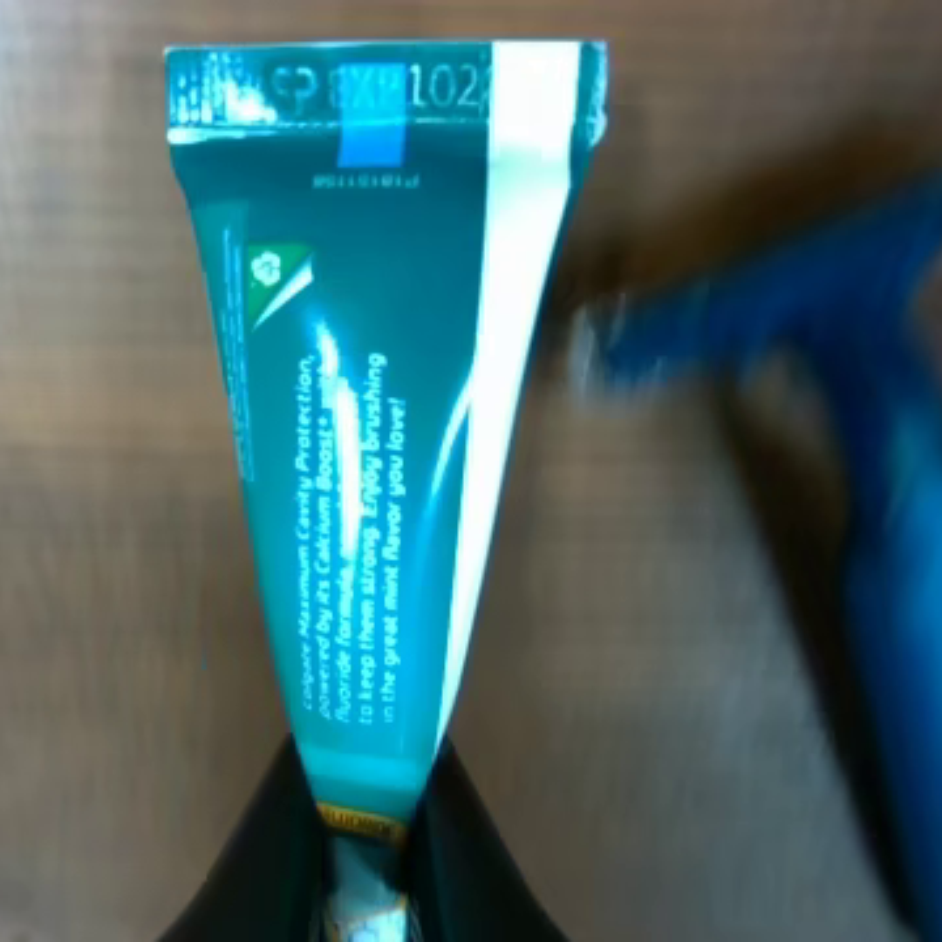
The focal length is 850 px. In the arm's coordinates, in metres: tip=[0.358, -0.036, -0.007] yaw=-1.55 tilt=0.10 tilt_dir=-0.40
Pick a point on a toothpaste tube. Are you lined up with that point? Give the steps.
Toothpaste tube: pixel (375, 393)
Going straight down, the gripper lands at: (369, 773)
Gap right in the picture ≈ -0.001 m
Gap up in the picture ≈ 0.048 m
Picture right, in the arm's axes = (cos(yaw), sin(yaw)) = (cos(-1.55), sin(-1.55)) = (0.021, -1.000)
Picture up, in the arm's axes = (-sin(yaw), cos(yaw)) = (1.000, 0.021)
Move = gap right × picture right + gap up × picture up = -0.001 × (0.021, -1.000) + 0.048 × (1.000, 0.021) = (0.048, 0.002) m
Target = tip + move = (0.358, -0.036) + (0.048, 0.002) = (0.406, -0.034) m
Distance to move = √(0.048² + 0.002²) = 0.048 m
Lined up (within 0.02 m)? 0.048 ≥ 0.02, so no
